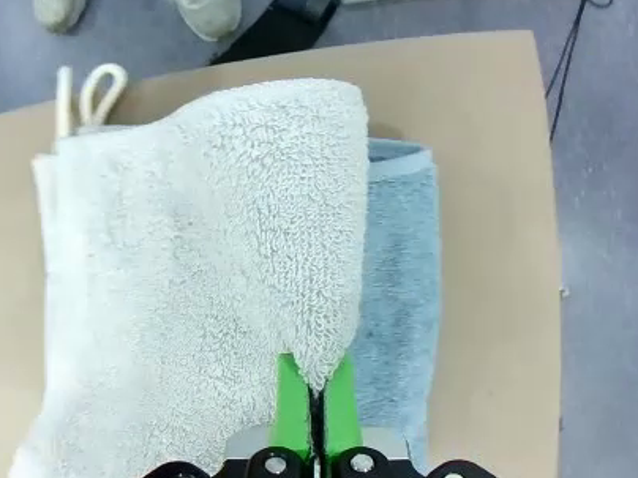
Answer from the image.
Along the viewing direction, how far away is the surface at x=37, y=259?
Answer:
27.5 centimeters or so.
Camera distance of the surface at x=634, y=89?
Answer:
I'd estimate 111.3 centimeters.
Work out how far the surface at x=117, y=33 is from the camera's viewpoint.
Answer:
Depth: 108.7 centimeters.
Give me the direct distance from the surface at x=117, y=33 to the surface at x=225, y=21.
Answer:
About 24.1 centimeters apart.
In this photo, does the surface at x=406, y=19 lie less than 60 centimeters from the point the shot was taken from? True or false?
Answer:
False
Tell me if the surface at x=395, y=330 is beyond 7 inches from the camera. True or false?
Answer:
True
